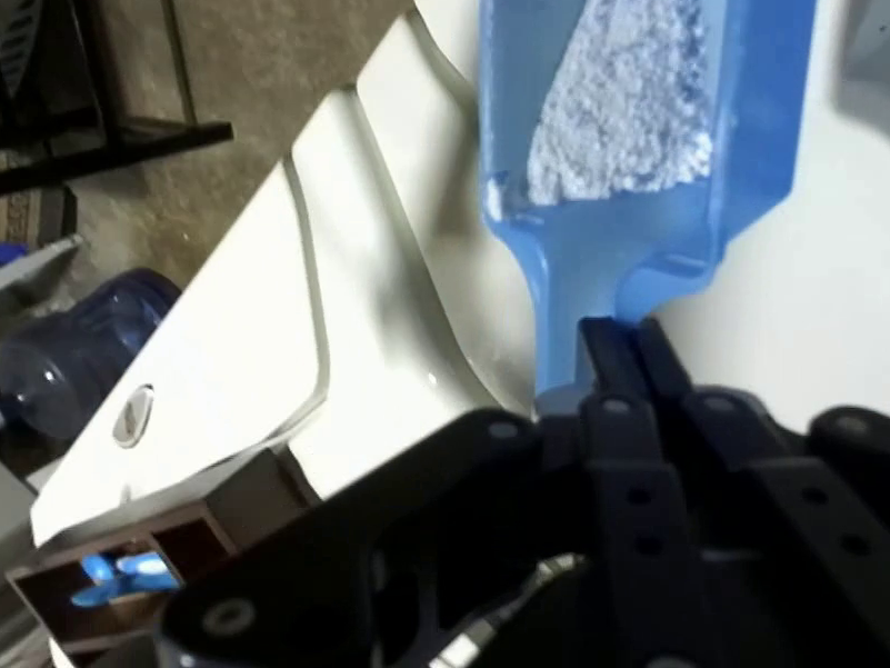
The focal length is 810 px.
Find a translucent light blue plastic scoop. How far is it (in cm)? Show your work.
Location: (619, 252)
Opposite edges: (481, 131), (798, 131)
Size in pixels = 798 - 481 = 317 px
Actual size ≈ 6.4 cm
Depth = focal length × actual size / size in pixels = 810 × 6.4 / 317 = 16.4 cm
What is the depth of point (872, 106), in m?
0.239
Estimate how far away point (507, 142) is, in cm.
17.1
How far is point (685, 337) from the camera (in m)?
0.302
